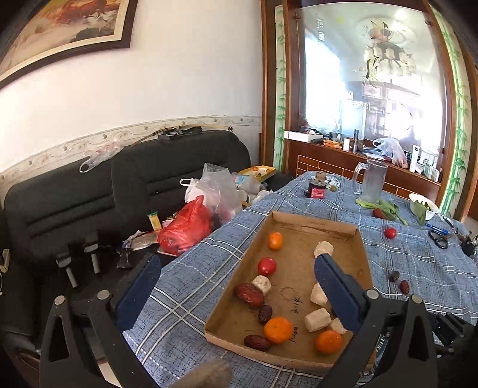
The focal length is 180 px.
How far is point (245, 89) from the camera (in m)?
1.508
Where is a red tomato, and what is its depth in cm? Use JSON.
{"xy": [266, 266], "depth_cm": 26.9}
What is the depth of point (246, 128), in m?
1.671
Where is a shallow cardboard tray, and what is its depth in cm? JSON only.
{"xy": [317, 228], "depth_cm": 37.5}
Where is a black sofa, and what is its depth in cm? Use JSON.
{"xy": [134, 191], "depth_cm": 89.3}
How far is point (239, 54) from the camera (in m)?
1.301
